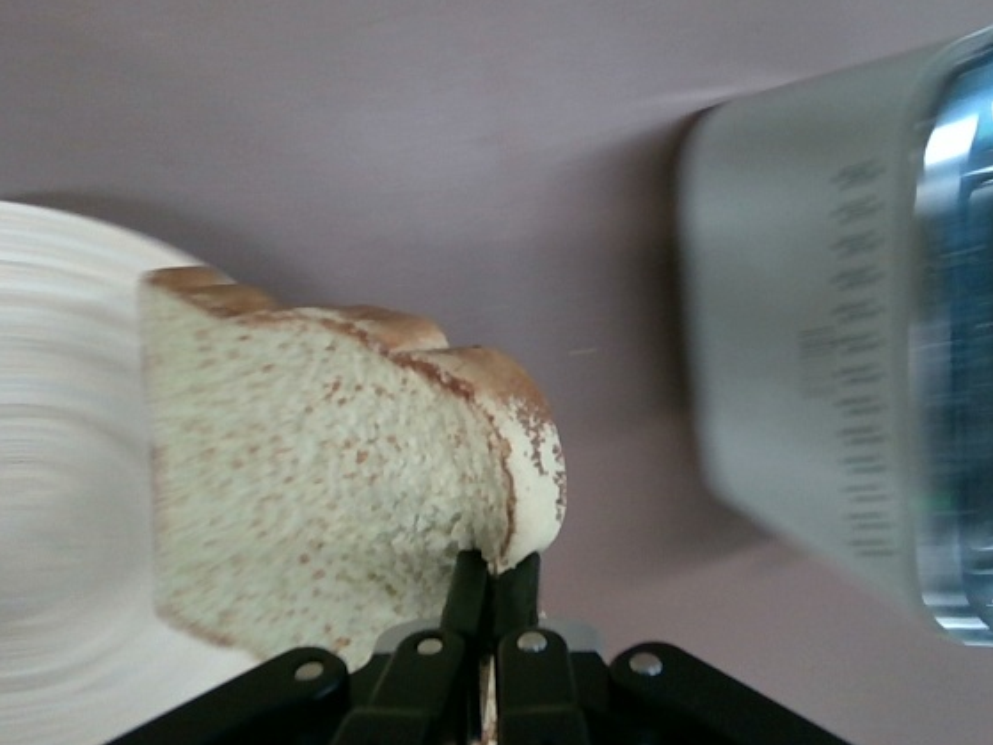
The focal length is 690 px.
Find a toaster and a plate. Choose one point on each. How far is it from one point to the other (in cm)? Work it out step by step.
Toaster: at (821, 390), depth: about 29.8 cm
Plate: at (43, 493), depth: about 30.3 cm
Gap in the image plane: about 34.6 cm
Depth gap = 30.3 - 29.8 = 0.5 cm
Distance = sqrt(gap in the image plane^2 + depth gap^2) = sqrt(34.6^2 + 0.5^2) = 34.6 cm
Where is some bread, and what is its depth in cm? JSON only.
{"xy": [325, 475], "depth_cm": 16.6}
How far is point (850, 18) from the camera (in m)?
0.424
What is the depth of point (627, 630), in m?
0.435
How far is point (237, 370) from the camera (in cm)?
17.2
